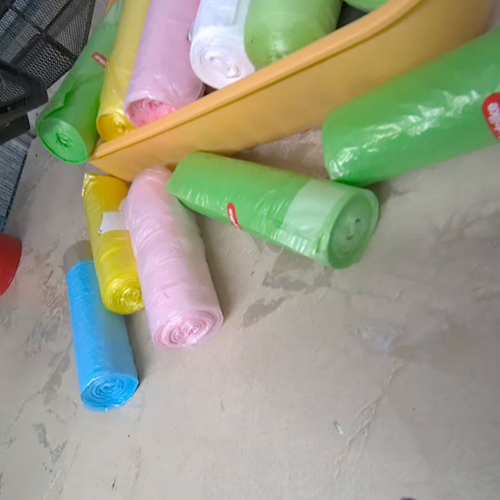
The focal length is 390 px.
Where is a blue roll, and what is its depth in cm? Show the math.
Position in the image: (104, 354)
Edges: (93, 261), (112, 409)
Apparent size = √((112 - 93)² + (409 - 261)²) = 149 px
Real size ≈ 13.0 cm
Distance = focal length · real size / apparent size = 390 · 13.0 / 149 = 34.0 cm
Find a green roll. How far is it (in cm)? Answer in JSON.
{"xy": [311, 215], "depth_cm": 20.8}
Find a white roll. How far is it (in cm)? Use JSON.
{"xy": [221, 64], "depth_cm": 25.2}
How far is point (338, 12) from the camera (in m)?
0.210
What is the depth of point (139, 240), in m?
0.306
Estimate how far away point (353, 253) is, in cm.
21.9
